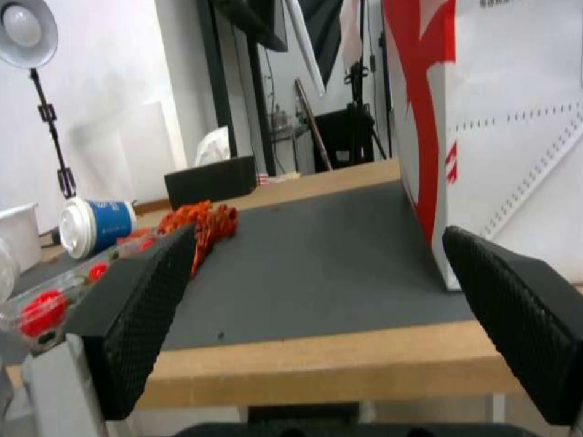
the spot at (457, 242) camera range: 10.5 cm
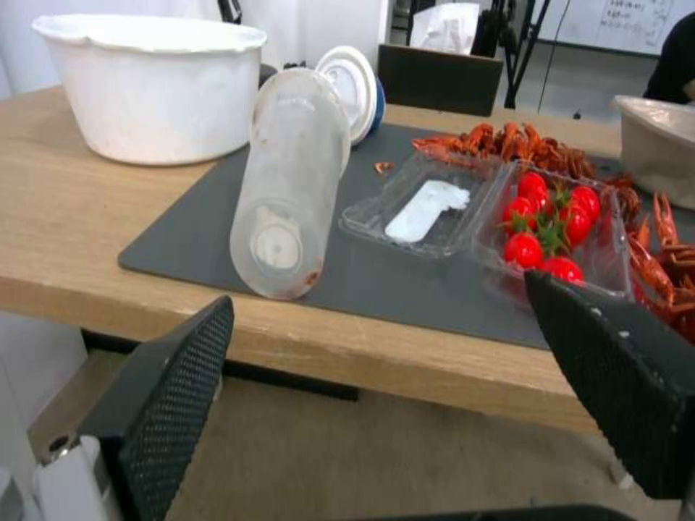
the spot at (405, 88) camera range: 69.3 cm
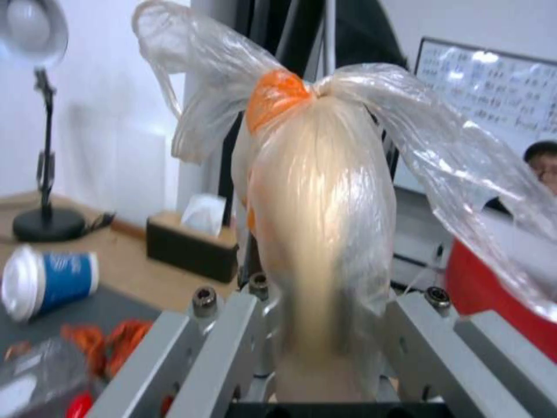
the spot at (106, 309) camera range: 40.5 cm
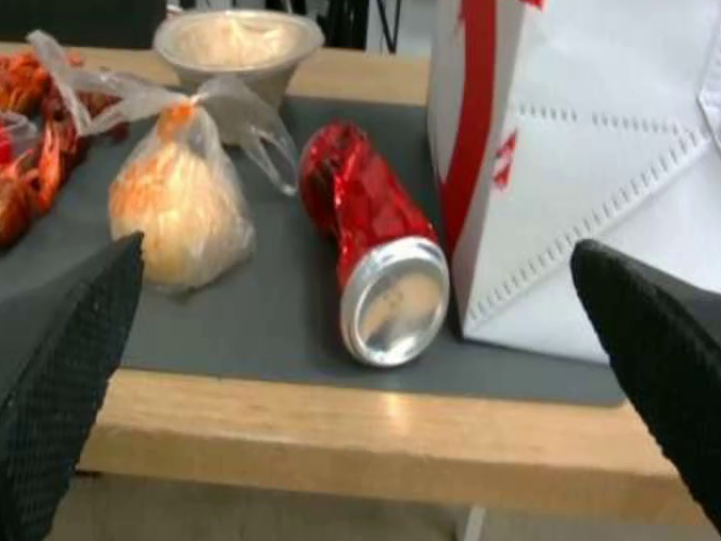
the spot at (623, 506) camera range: 25.9 cm
